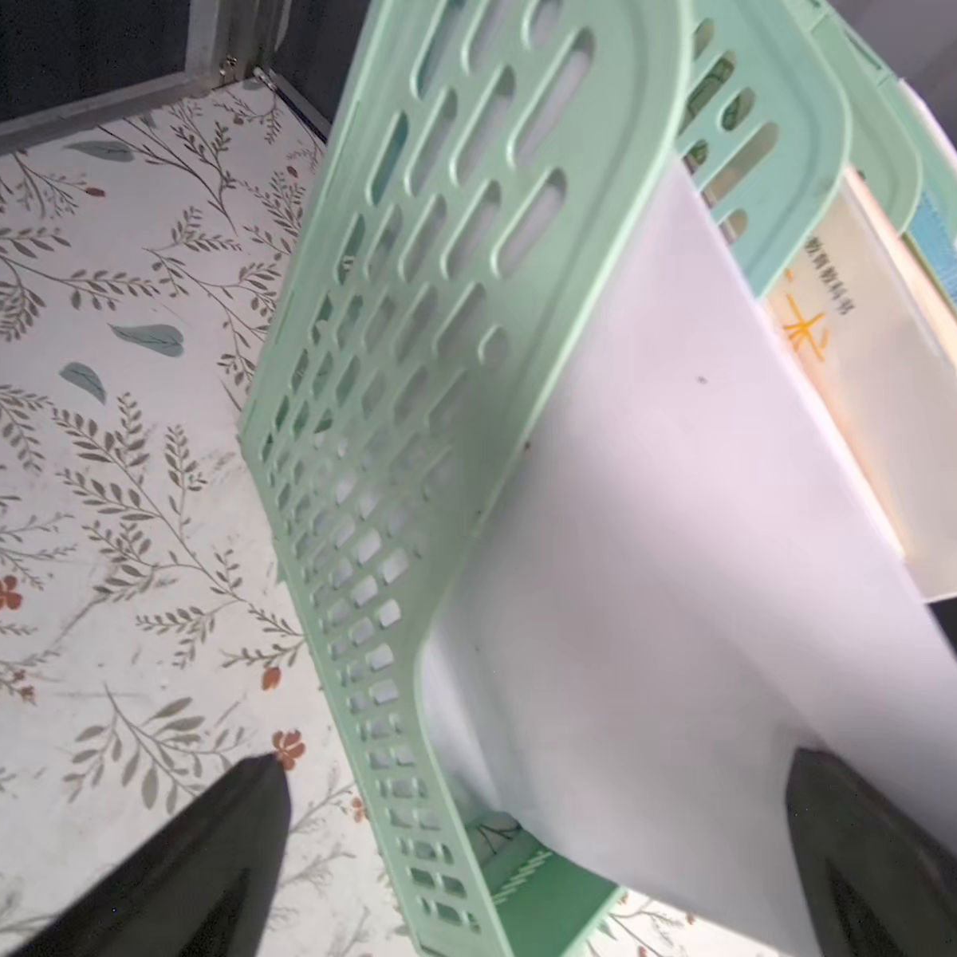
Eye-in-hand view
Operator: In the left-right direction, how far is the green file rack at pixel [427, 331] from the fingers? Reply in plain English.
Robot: The lateral shift required before the jaws line up with the green file rack at pixel [427, 331] is 27 mm to the left.
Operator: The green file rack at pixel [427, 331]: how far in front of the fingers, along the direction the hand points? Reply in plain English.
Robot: In the gripper's forward direction, the gap from the tips to the green file rack at pixel [427, 331] measures 81 mm.
